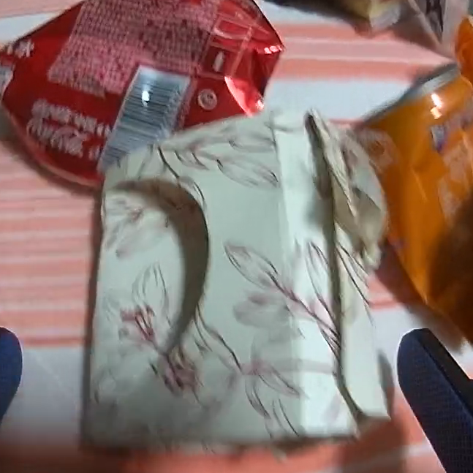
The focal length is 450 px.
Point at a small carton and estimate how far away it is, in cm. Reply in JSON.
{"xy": [221, 286], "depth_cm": 11.0}
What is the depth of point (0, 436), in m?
0.108
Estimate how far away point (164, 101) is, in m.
0.148
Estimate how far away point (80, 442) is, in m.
0.109
